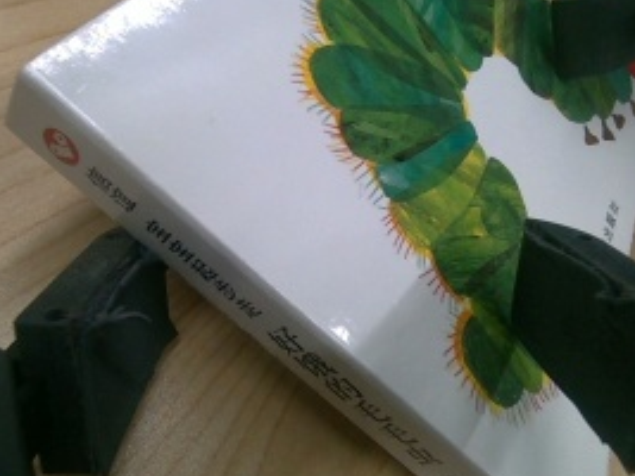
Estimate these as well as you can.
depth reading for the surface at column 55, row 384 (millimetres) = 60
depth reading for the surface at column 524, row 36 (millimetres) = 128
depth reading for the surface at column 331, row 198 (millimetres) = 82
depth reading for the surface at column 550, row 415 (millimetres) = 98
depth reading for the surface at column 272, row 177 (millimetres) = 77
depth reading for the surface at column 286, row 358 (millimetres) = 81
